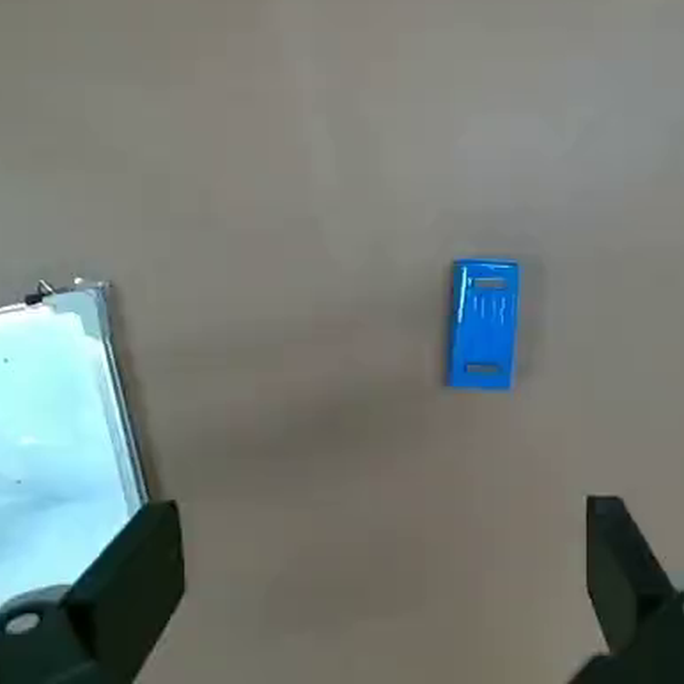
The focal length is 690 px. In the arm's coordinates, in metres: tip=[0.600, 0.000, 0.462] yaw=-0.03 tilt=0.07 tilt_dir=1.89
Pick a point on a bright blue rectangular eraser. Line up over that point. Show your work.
Bright blue rectangular eraser: at (486, 284)
Going straight down, the gripper lands at: (432, 299)
Gap right in the image: about 0.045 m
Gap up in the image: about 0.015 m
Image right, in the arm's axes = (cos(yaw), sin(yaw)) = (cos(-0.03), sin(-0.03)) = (1.000, -0.030)
Image up, in the arm's axes = (-sin(yaw), cos(yaw)) = (0.030, 1.000)
Move = gap right * image right + gap up * image up = 0.045 * (1.000, -0.030) + 0.015 * (0.030, 1.000) = (0.045, 0.014) m
Target = tip + move = (0.600, 0.000) + (0.045, 0.014) = (0.645, 0.014) m
Length of the move = sqrt(0.045^2 + 0.014^2) = 0.047 m
Lined up before the move (within 0.02 m)? 0.047 >= 0.02, so no
